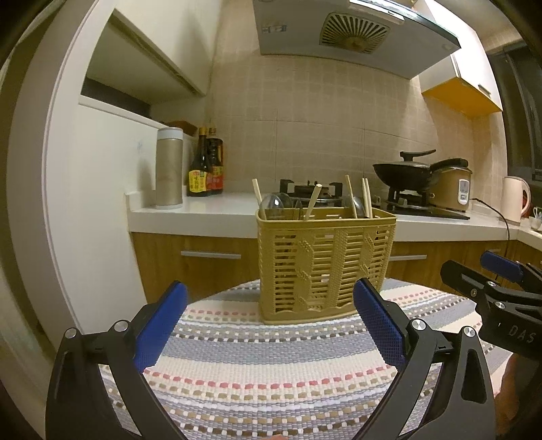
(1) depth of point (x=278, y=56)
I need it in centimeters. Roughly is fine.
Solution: about 82 centimeters
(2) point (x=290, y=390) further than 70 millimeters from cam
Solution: yes
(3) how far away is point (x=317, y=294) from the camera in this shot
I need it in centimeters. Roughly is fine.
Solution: about 25 centimeters
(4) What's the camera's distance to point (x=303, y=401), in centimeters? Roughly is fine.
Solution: about 14 centimeters
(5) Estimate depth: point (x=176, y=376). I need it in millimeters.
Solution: about 158 millimeters
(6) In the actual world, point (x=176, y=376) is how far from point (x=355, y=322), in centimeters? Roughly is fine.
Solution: about 23 centimeters
